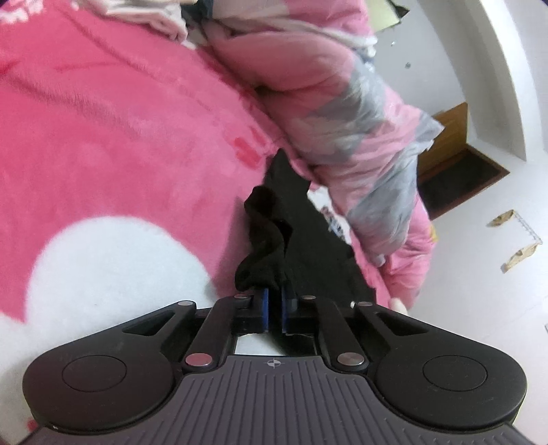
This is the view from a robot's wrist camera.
The depth of point (291, 134) is 509 millimeters.
The camera sees point (308, 37) at a depth of 337 millimeters.
The distance from the camera to point (480, 176) is 2001 millimeters.
Along the camera's viewing axis, point (146, 297) is 104 millimeters out.
Looking at point (125, 187) and point (214, 267), what sits nearer the lens is point (125, 187).
In camera coordinates, point (365, 180) has a depth of 607 millimeters.
